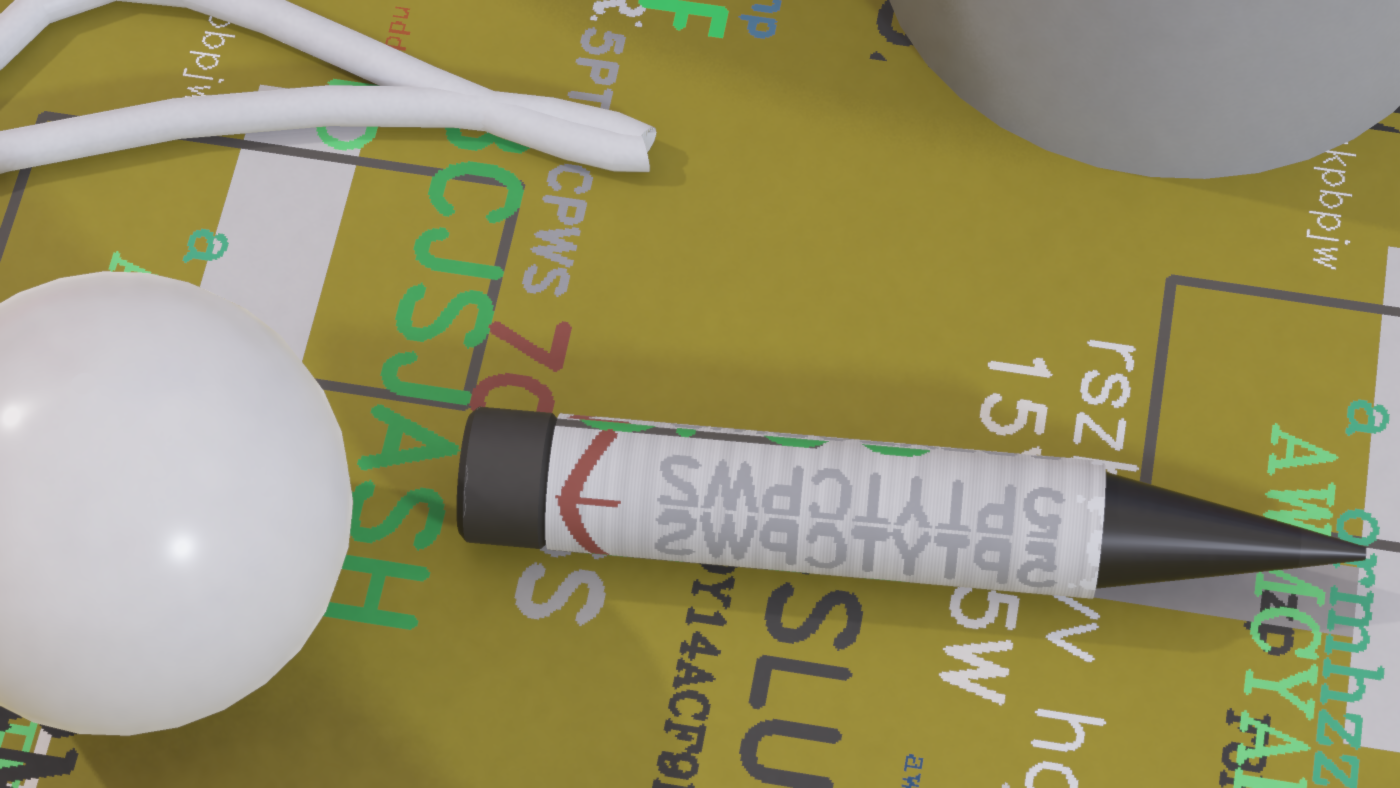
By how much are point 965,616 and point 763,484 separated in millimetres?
33

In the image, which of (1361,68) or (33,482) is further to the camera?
(1361,68)

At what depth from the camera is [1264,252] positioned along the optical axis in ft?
1.578

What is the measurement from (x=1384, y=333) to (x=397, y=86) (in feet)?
0.462

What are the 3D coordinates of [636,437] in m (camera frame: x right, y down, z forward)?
(-0.008, 0.006, 0.446)

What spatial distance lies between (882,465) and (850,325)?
3.7 cm

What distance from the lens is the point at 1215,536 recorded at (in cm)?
44.3

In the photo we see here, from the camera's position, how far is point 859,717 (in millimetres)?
445

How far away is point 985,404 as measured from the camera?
468 mm

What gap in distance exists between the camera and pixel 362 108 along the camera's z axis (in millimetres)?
488

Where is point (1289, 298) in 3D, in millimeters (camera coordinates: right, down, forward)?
(80, -13, 477)

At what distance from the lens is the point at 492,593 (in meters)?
0.454

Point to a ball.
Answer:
[157,503]

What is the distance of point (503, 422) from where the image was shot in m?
0.448

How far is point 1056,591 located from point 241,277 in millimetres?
121

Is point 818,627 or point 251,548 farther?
point 818,627

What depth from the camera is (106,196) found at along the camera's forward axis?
48.6 cm

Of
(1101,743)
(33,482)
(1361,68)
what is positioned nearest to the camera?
(33,482)
